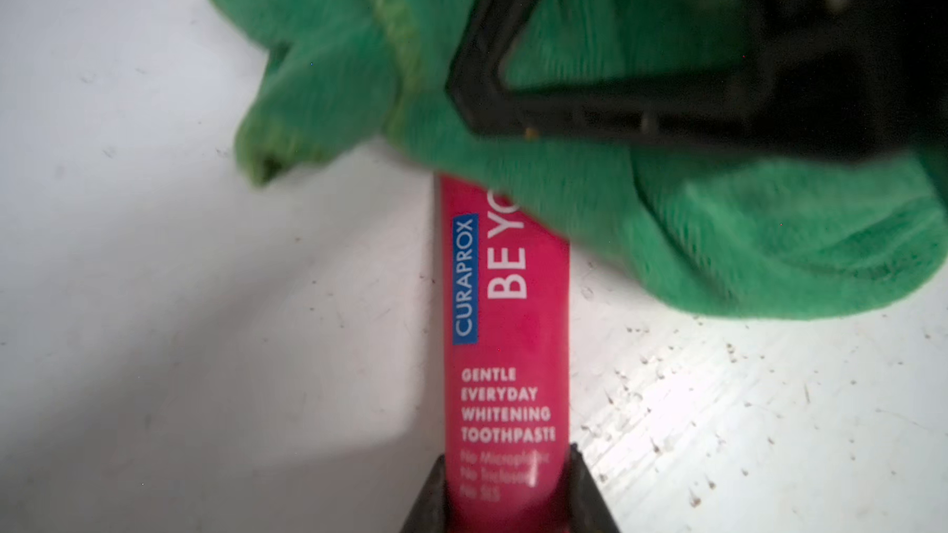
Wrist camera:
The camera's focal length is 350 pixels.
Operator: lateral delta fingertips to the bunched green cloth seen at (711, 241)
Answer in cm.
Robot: right: 4.7 cm
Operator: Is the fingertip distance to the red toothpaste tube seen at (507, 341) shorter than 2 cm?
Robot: no
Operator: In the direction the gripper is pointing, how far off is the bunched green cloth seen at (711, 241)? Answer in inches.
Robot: 0.5 in
